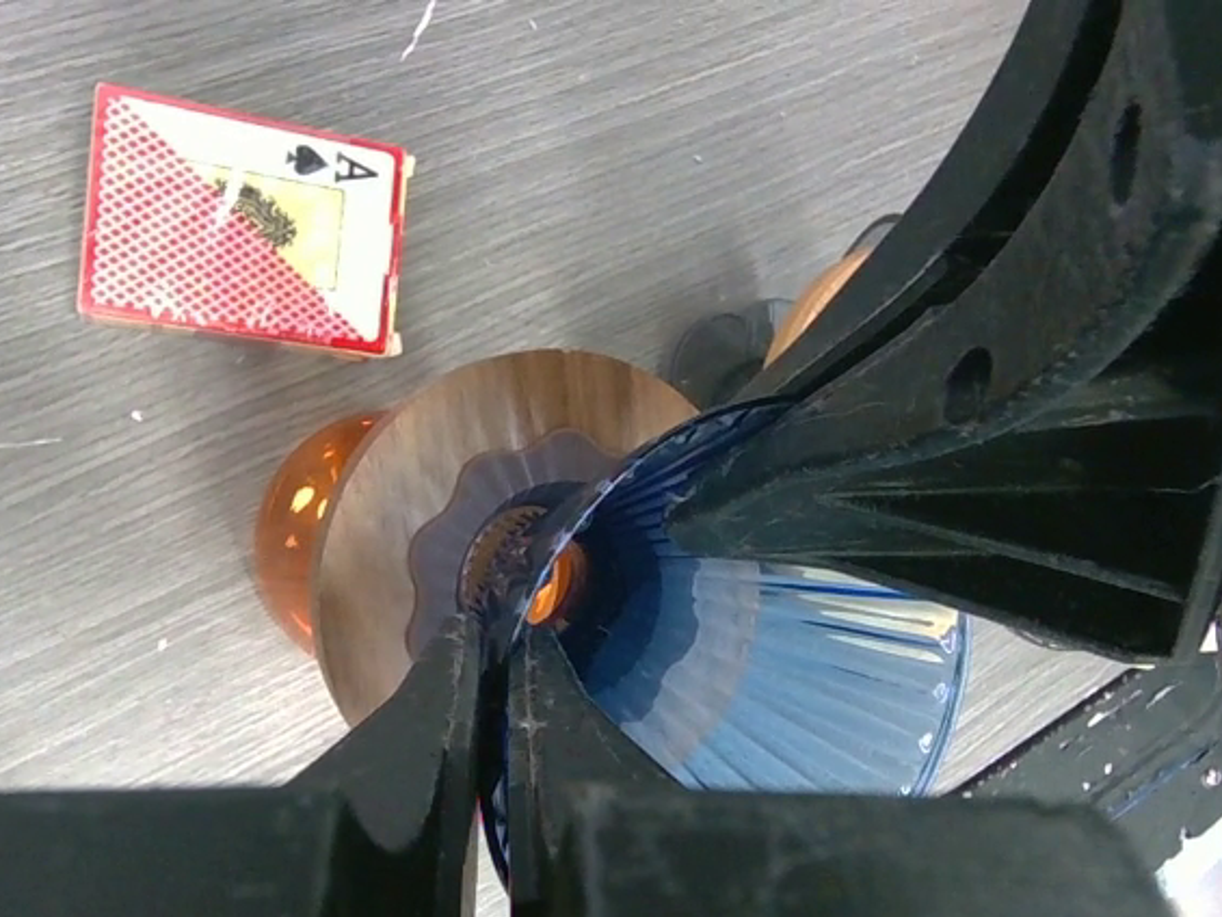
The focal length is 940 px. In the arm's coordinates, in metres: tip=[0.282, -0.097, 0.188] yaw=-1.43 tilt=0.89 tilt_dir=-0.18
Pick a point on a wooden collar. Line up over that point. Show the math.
Wooden collar: pixel (401, 509)
Where the gripper would land: (310, 555)
Error right in the picture ~ -0.005 m (measured parallel to the ground, though from here the point appears right of the landing spot)
Error up in the picture ~ 0.019 m
Picture right, in the arm's axes = (cos(yaw), sin(yaw)) = (cos(-1.43), sin(-1.43)) = (0.140, -0.990)
Picture up, in the arm's axes = (-sin(yaw), cos(yaw)) = (0.990, 0.140)
Move = error right * picture right + error up * picture up = -0.005 * (0.140, -0.990) + 0.019 * (0.990, 0.140) = (0.018, 0.008) m
New position = tip + move = (0.282, -0.097) + (0.018, 0.008) = (0.300, -0.089) m
Length of the move = sqrt(0.018**2 + 0.008**2) = 0.01970 m
Lined up before moving (within 0.02 m)? 0.01970 < 0.02, so yes
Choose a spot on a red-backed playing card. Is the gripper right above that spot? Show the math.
Red-backed playing card: pixel (245, 217)
Where the gripper would land: (310, 555)
Error right in the picture ~ -0.022 m
Error up in the picture ~ 0.103 m
Picture right, in the arm's axes = (cos(yaw), sin(yaw)) = (cos(-1.43), sin(-1.43)) = (0.140, -0.990)
Picture up, in the arm's axes = (-sin(yaw), cos(yaw)) = (0.990, 0.140)
Move = error right * picture right + error up * picture up = -0.022 * (0.140, -0.990) + 0.103 * (0.990, 0.140) = (0.099, 0.036) m
New position = tip + move = (0.282, -0.097) + (0.099, 0.036) = (0.381, -0.061) m
Length of the move = sqrt(0.099**2 + 0.036**2) = 0.105 m
Lined up (within 0.02 m)? 0.105 >= 0.02, so no
